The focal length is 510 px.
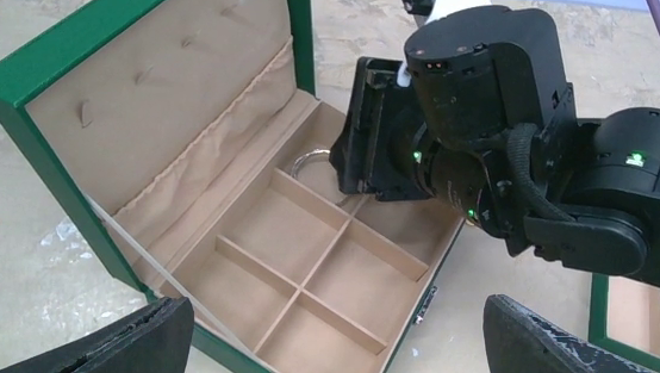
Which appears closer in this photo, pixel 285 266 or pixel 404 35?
pixel 285 266

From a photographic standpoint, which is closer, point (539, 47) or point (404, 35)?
point (539, 47)

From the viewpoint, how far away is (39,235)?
41.7 cm

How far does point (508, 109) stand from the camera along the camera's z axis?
9.57 inches

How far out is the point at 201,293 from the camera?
412mm

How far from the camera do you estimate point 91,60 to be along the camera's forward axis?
26.0cm

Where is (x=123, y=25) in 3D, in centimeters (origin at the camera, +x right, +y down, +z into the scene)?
(-9.8, -7.6, 25.5)

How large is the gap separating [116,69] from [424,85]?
161 mm

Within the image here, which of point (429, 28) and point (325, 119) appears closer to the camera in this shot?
point (429, 28)

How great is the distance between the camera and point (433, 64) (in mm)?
241

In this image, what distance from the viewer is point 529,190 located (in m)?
0.239

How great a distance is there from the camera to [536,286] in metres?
0.485

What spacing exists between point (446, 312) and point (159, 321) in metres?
0.370

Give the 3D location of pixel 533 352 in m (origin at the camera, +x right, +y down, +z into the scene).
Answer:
(0.042, 0.034, 0.102)

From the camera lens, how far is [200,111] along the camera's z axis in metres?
0.360

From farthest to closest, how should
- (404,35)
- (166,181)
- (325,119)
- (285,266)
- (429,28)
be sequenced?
(404,35)
(325,119)
(285,266)
(166,181)
(429,28)

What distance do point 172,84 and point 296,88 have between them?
0.158 meters

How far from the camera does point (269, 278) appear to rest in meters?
0.420

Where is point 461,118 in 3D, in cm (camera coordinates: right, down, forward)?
(6.6, -3.3, 25.3)

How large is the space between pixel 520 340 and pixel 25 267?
0.402 meters

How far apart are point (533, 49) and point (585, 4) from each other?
666 millimetres

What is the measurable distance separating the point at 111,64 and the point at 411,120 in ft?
0.592

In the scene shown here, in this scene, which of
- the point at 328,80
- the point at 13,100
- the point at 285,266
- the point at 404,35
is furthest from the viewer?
the point at 404,35
